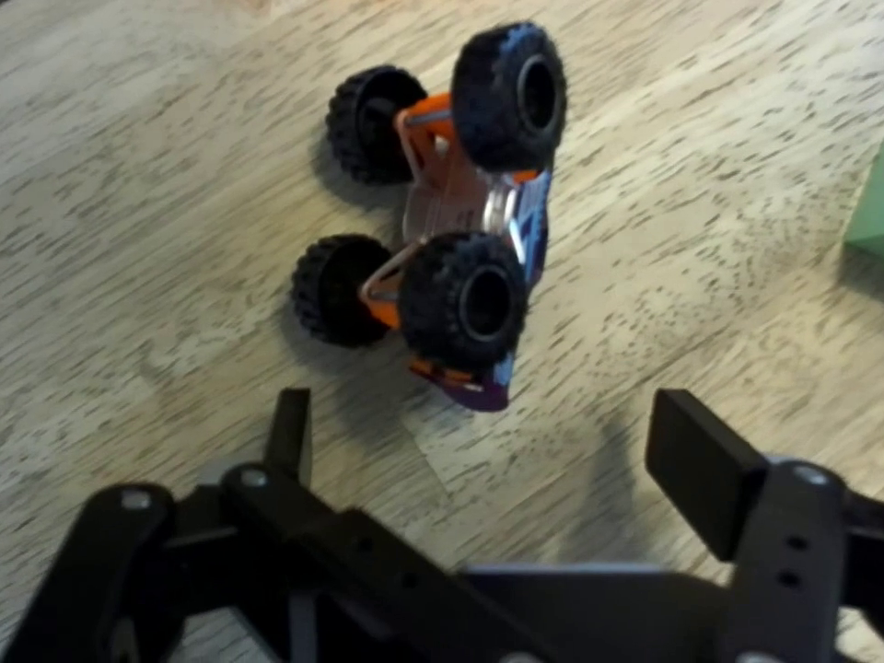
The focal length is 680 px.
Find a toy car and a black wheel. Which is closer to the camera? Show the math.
Toy car: at (468, 141), depth ≈ 12.8 cm
Black wheel: at (382, 90), depth ≈ 16.0 cm
Depths: 12.8 < 16.0
Closer to the camera: toy car
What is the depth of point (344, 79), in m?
0.174
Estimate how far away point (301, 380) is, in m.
0.174
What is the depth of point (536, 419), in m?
0.178
